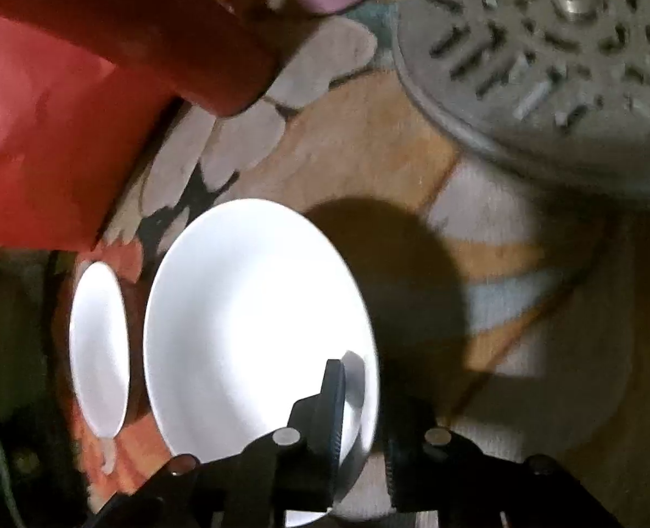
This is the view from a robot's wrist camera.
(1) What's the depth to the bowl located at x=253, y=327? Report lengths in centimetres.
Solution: Approx. 14.3 centimetres.
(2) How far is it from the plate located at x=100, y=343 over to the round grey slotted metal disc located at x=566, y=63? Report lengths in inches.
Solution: Approx. 12.2 inches.
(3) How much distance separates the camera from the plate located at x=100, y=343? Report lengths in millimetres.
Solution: Approx. 212 millimetres.
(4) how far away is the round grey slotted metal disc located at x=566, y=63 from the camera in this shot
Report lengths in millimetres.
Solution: Approx. 72 millimetres.
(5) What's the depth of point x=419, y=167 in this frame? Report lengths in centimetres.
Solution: Approx. 13.3 centimetres.
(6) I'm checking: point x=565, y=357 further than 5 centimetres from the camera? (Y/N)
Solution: Y.
